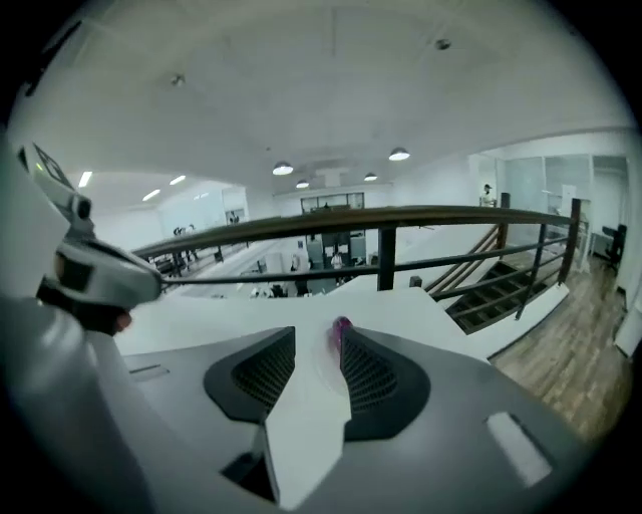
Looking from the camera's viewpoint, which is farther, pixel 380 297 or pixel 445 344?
pixel 380 297

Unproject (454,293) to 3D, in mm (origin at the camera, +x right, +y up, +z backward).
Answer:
(677, -199, -611)

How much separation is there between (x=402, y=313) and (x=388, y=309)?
4.2 cm

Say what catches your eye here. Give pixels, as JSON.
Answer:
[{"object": "staircase", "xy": [503, 291]}]

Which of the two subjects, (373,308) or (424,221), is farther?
(424,221)

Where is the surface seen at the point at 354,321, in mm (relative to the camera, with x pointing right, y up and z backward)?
(90, -184, -389)

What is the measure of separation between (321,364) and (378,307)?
0.239 meters

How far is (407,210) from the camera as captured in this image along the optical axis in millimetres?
493

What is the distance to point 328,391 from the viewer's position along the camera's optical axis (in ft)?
0.715

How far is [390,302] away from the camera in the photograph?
437mm

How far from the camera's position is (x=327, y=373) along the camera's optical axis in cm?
25.3

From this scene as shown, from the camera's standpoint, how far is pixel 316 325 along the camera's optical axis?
0.395 meters

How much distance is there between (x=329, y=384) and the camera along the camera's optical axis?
22.9cm

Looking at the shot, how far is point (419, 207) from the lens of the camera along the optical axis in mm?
499

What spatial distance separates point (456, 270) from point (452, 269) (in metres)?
0.185

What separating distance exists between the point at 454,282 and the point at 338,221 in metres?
3.135

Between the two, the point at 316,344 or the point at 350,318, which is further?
the point at 350,318

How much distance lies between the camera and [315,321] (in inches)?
16.18
